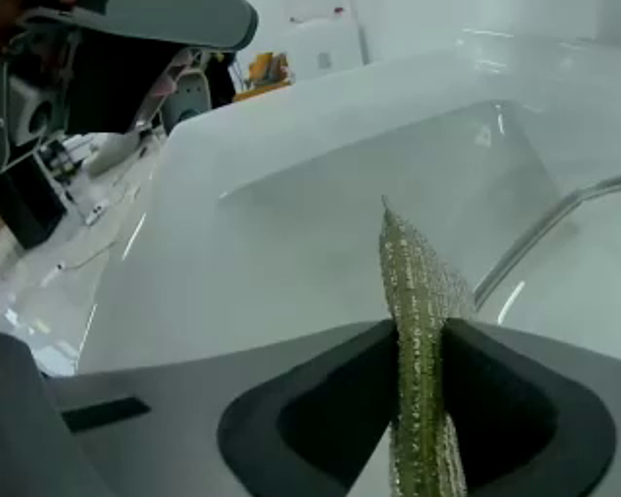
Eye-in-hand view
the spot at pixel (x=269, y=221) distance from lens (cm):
26.9
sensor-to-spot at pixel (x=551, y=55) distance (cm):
23.3
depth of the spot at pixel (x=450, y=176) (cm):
28.1
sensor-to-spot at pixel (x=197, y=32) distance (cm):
11.1
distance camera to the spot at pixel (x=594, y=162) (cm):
17.4
